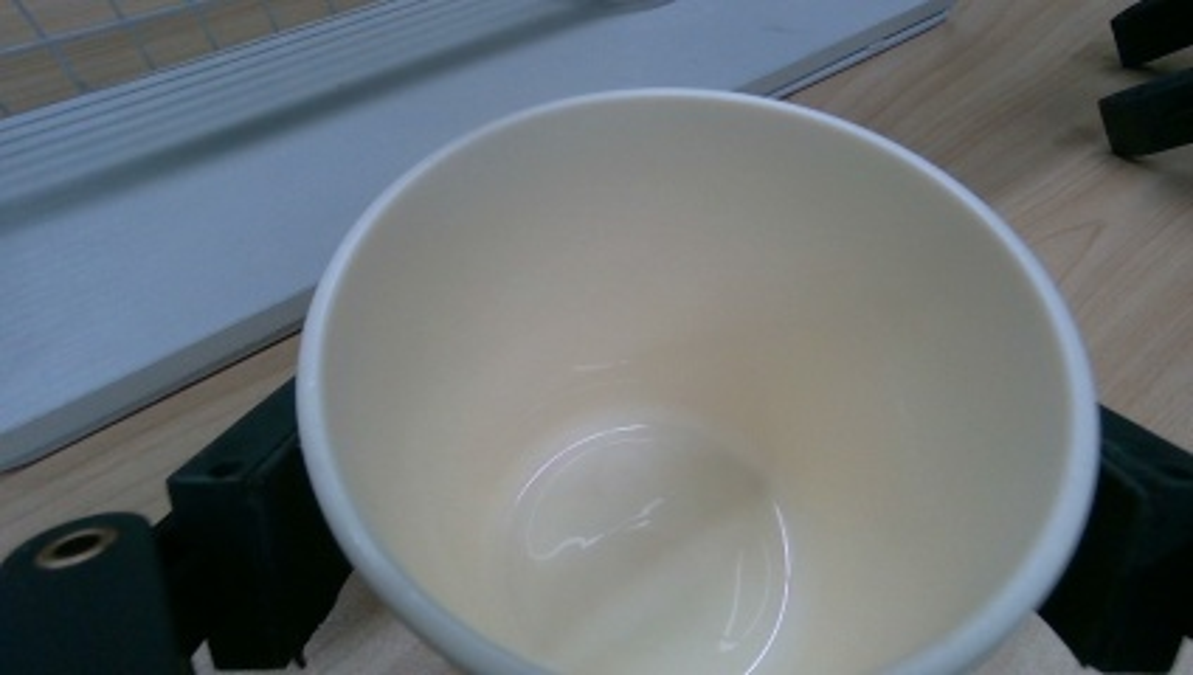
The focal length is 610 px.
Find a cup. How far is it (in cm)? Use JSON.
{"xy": [704, 367], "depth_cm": 12.3}
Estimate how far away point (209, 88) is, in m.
0.232
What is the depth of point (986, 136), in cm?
23.4
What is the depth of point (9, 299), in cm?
17.0
